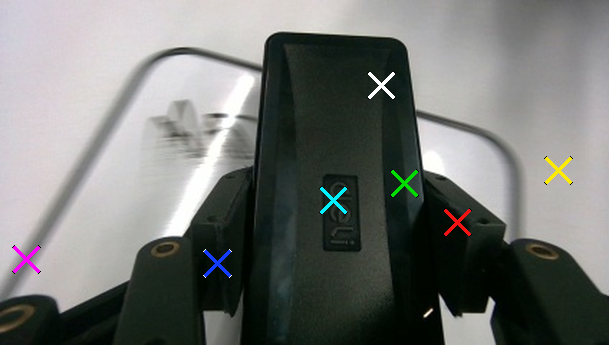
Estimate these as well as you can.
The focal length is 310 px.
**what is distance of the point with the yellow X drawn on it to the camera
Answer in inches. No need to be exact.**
5 inches

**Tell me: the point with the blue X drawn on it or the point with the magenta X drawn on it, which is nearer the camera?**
The point with the blue X drawn on it

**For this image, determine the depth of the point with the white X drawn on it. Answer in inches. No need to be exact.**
4 inches

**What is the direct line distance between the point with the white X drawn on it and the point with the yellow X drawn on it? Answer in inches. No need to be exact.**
4 inches

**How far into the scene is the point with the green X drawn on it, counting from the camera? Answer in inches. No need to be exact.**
3 inches

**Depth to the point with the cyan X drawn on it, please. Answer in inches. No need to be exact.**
3 inches

